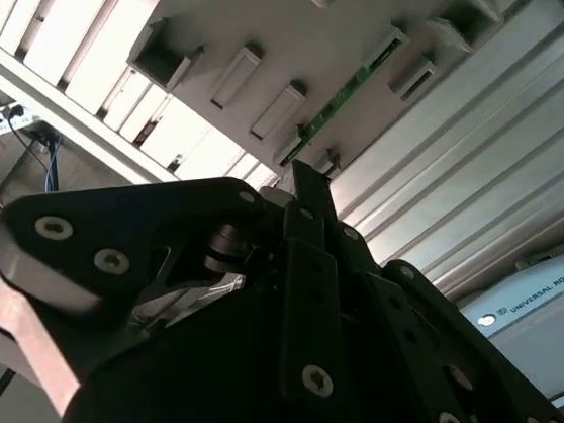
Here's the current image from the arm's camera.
From the surface at <454, 134> to the green strip at <344, 99> it is 11.4 cm.
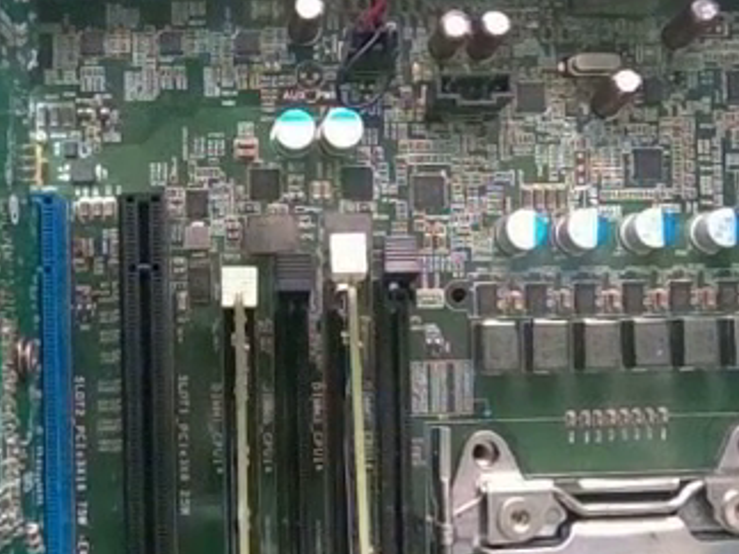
From the white slot latch at <348, 250> to the surface at <412, 246> it is 1.2 cm.
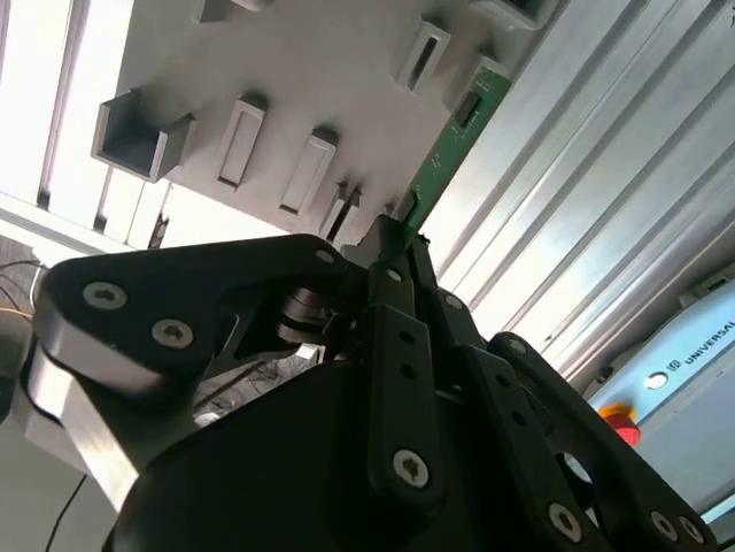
From the slatted table at <573, 196> to the surface at <131, 352> it is 31.2 cm.
